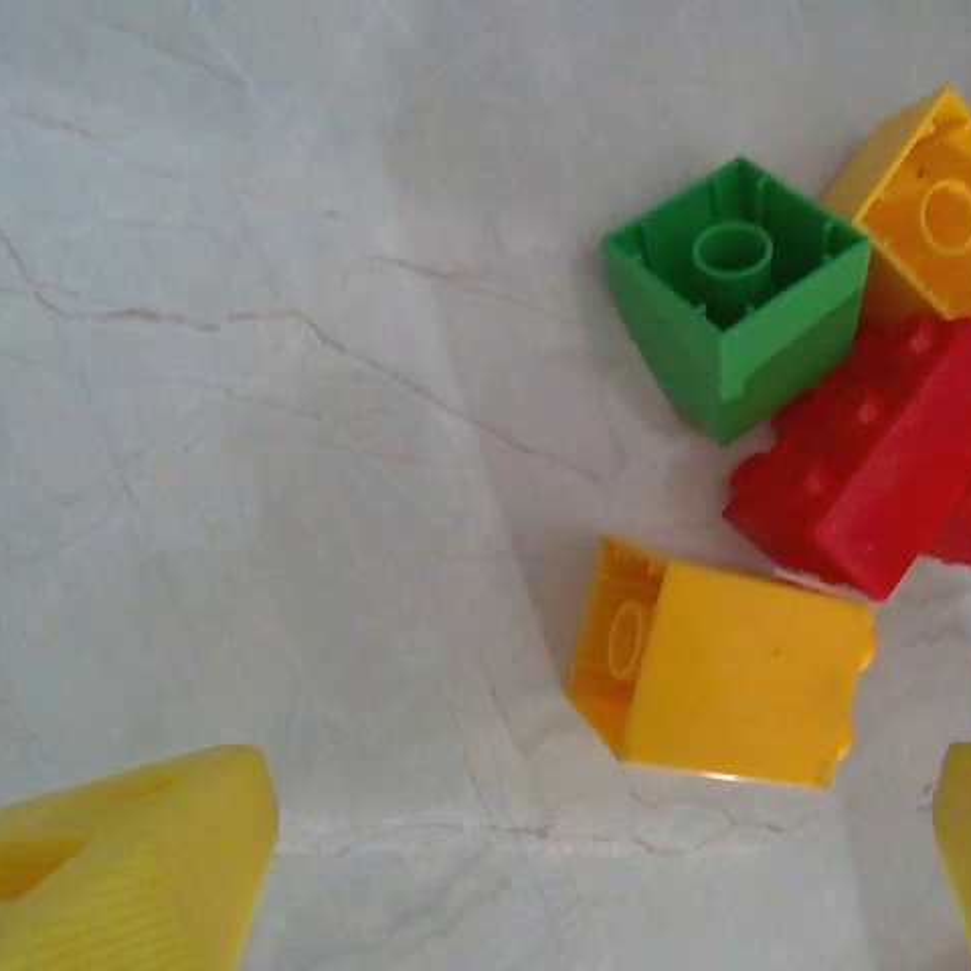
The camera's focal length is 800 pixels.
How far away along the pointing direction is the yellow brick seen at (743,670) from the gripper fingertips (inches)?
1.2 inches
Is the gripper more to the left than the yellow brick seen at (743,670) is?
yes
